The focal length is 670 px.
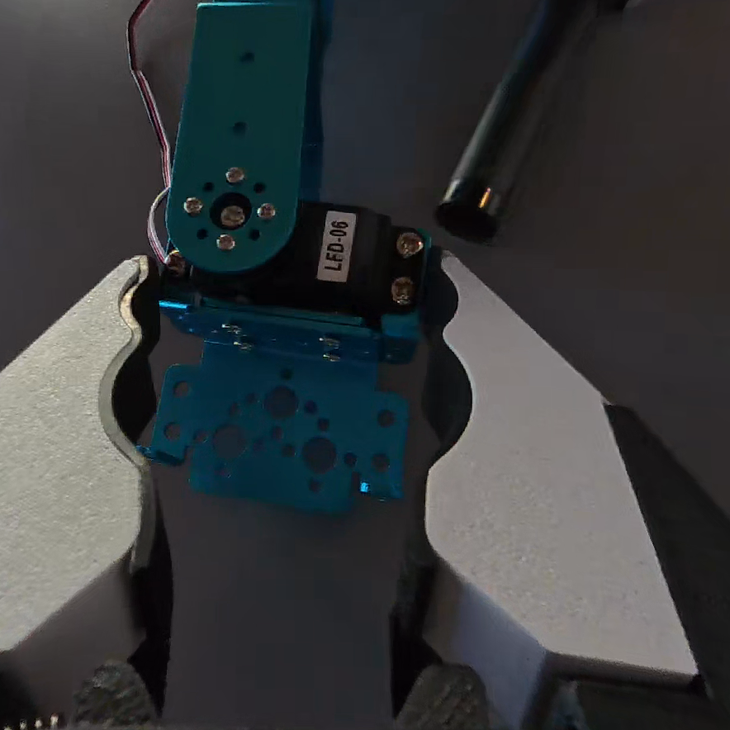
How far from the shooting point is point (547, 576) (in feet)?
0.241

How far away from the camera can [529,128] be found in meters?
0.180

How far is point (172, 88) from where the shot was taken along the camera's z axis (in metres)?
0.220

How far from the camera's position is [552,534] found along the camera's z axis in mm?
78

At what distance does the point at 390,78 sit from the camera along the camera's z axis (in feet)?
0.691

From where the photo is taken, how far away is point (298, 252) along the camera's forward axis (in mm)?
134

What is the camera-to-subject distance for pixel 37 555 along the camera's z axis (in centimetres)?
7.0

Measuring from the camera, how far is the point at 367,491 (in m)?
0.150
